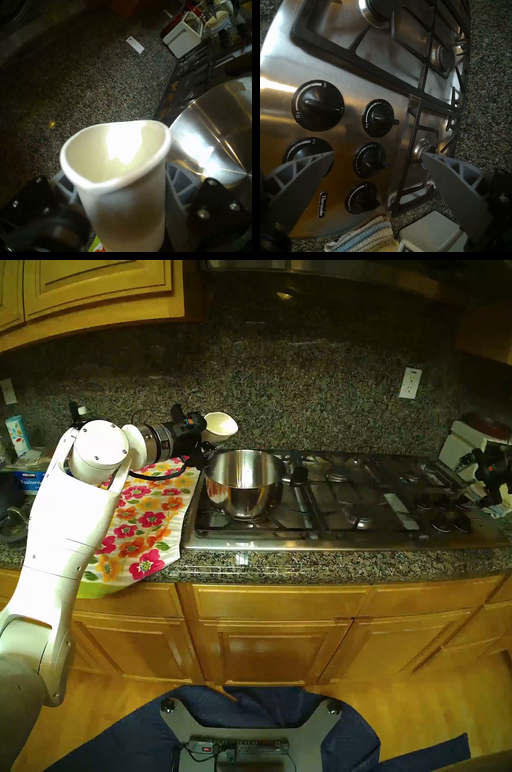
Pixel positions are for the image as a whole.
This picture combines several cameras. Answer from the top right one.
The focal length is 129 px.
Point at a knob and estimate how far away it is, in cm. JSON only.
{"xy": [302, 149], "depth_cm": 15.5}
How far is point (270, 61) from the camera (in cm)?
12.8
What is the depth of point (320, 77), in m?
0.165
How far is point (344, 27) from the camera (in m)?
0.191
